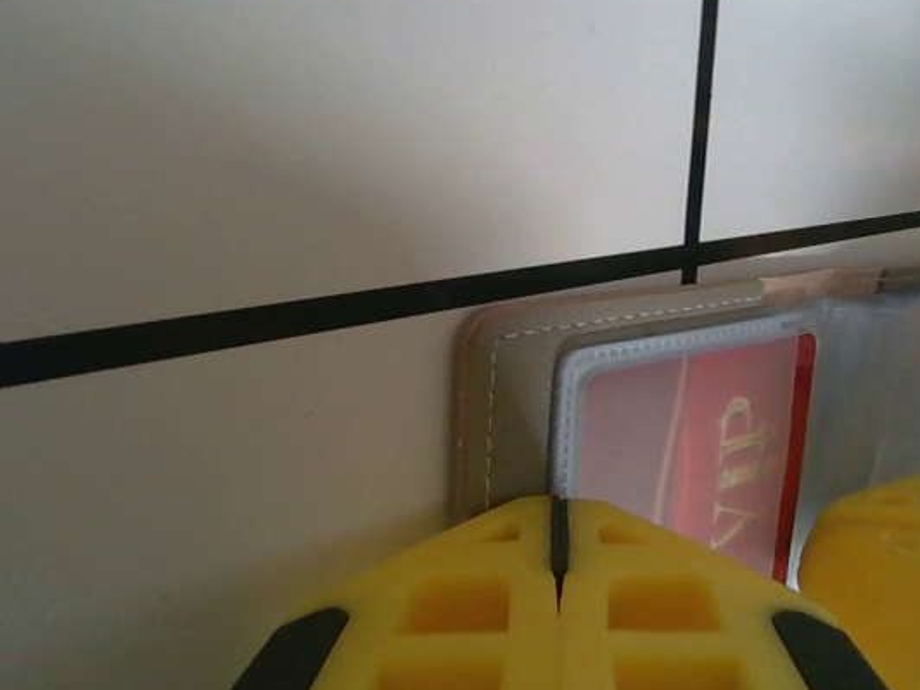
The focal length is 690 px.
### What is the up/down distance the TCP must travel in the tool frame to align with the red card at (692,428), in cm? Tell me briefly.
Looks like 0.2cm up.

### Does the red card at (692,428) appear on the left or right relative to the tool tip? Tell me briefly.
Right, judging by the image.

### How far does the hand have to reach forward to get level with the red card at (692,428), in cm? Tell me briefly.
2.0cm along the approach axis.

